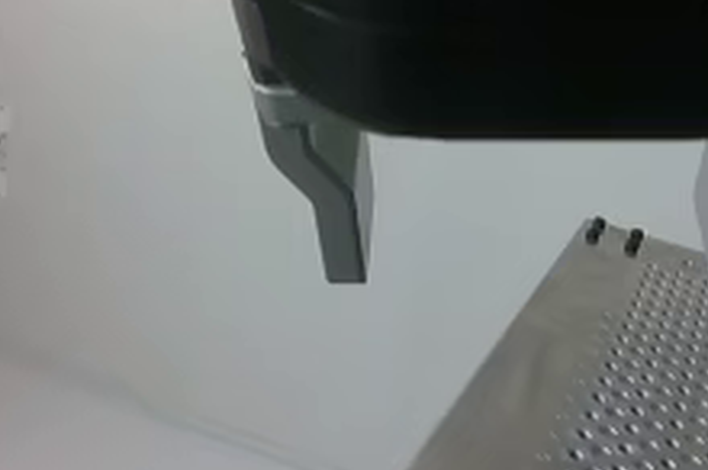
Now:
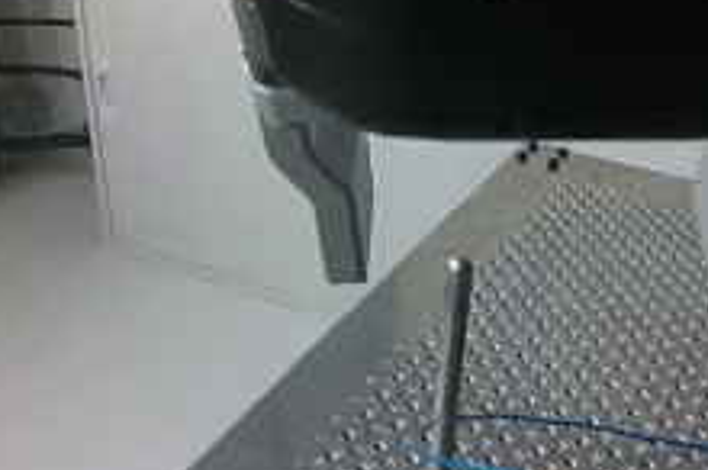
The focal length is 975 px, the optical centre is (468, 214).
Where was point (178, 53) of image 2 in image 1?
[98, 117]
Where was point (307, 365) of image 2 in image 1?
out of view
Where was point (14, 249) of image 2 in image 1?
out of view
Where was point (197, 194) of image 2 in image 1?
[96, 285]
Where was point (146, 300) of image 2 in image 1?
[15, 408]
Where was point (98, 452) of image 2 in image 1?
out of view
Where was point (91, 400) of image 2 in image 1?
out of view
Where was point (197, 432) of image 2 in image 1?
out of view
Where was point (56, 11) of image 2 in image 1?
out of view
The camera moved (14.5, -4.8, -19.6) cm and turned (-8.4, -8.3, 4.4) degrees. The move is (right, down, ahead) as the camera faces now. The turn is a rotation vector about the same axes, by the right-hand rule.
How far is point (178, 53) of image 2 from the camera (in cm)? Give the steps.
In image 1: (98, 117)
Lens distortion: small
Corrected for the turn = (98, 117) rotated by (8.4, 8.3, -4.4) degrees = (234, 0)
Shift in x = 234 - 178 = 56 px
Pixels from centre = 234 - 468 = -234 px
Depth = (focal length * move right - pixels from centre * move ahead) / shift = (975 * 14.5 - (-234) * (-19.6)) / 56 = (14137.5 - 4586.4) / 56 = 9551.1 / 56 = 170.6 cm
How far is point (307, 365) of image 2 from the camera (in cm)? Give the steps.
In image 1: out of view, so can't triangulate
Estimated depth ~ 61.0 cm
